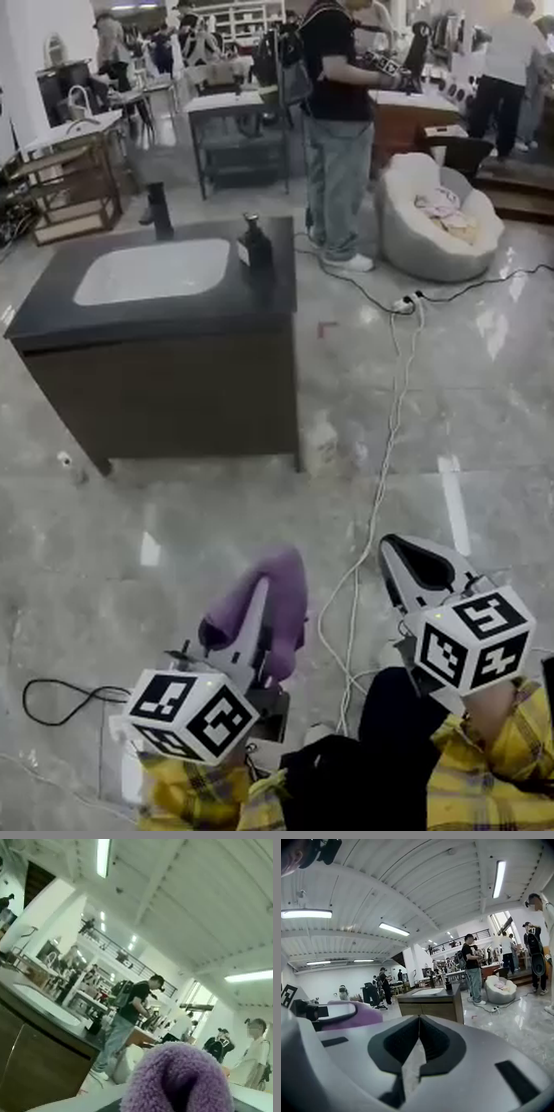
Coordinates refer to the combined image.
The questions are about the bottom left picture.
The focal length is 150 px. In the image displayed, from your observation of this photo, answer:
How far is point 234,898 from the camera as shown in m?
1.721

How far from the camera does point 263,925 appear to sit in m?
1.667

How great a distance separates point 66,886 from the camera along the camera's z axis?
403.5 cm

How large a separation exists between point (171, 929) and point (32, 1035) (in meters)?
3.218

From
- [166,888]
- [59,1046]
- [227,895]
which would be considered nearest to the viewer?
[59,1046]

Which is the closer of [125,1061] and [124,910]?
[125,1061]

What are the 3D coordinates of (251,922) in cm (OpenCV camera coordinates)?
(159.6, -83.9, 178.6)

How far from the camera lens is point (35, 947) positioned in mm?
3256

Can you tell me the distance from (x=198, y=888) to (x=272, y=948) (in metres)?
1.458

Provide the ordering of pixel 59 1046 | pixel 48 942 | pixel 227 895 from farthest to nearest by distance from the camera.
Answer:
1. pixel 48 942
2. pixel 227 895
3. pixel 59 1046

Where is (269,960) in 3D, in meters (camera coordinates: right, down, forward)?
(2.233, -0.346, 2.007)

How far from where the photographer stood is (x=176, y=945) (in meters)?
3.741

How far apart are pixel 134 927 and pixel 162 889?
132.8 cm

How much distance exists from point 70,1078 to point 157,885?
2.704 metres

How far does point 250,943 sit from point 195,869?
1454mm

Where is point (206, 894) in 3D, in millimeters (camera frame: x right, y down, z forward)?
(957, -1230, 2000)

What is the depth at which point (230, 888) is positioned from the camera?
65.03 inches

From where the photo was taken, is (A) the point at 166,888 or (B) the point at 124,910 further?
(B) the point at 124,910

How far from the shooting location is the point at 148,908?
319.7cm

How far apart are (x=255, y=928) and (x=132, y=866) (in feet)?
7.304

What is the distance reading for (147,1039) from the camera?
312.4 cm

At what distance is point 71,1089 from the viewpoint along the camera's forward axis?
25.40 inches
